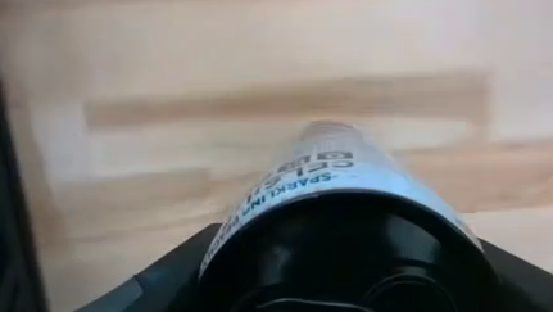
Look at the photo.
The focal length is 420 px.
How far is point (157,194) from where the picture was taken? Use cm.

25.0 centimeters from the camera.

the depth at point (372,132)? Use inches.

That's 9.5 inches.

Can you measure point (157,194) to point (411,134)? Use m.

~0.155 meters

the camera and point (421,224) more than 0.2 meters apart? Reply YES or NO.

NO

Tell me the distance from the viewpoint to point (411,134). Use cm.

I'd say 24.2 centimeters.

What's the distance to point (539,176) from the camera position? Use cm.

About 24.5 centimeters.

